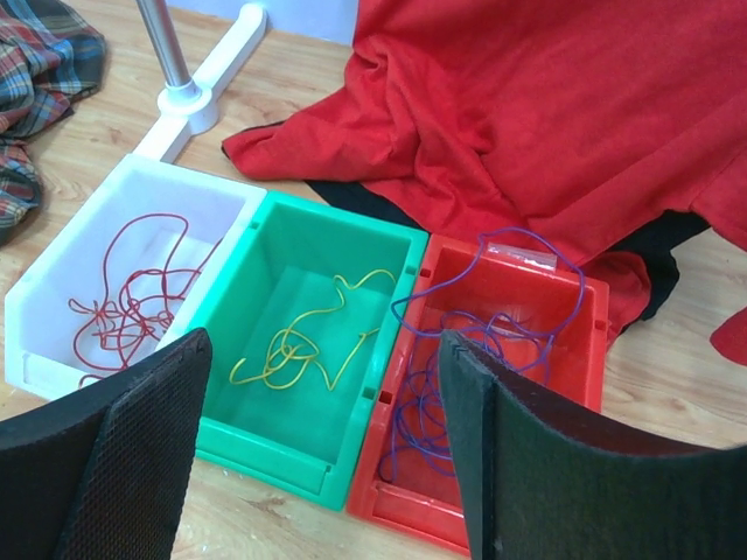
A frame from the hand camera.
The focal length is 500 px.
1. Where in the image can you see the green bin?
<346, 233>
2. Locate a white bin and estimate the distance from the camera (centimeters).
<200, 200>, 37.8 centimeters
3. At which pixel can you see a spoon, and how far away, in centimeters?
I can't see the spoon here.
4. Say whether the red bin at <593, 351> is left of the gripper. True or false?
False
